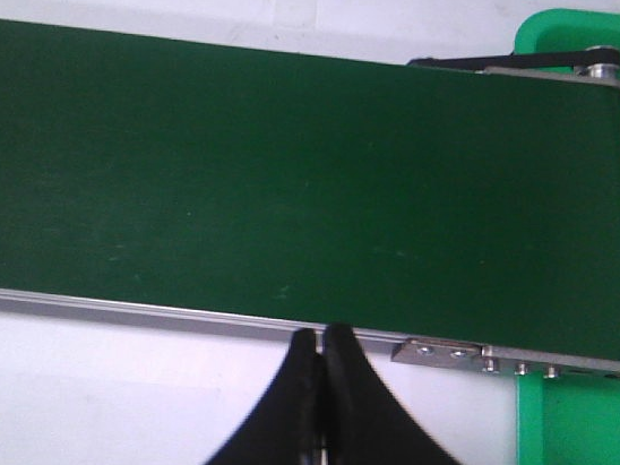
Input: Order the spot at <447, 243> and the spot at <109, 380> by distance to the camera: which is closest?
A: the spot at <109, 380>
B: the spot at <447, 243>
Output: B
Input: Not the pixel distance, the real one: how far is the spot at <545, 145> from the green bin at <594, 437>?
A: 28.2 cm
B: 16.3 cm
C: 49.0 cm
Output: B
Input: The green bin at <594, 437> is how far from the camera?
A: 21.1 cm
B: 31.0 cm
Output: B
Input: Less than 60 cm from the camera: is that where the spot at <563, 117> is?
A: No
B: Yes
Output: B
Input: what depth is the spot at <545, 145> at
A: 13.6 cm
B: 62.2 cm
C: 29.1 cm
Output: C
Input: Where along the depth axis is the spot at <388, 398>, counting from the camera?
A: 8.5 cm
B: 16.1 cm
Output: A
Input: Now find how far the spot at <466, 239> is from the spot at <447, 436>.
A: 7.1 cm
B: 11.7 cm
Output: B
